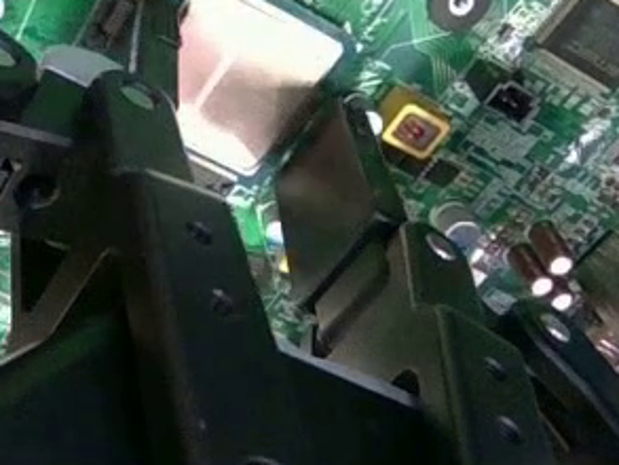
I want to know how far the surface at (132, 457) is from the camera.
Approximately 70 mm.
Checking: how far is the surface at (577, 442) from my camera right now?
119 mm from the camera.
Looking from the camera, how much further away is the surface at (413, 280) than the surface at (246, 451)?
About 48 mm further away.
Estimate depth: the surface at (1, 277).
Approximately 181 mm.
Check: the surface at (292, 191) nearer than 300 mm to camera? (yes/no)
Yes.
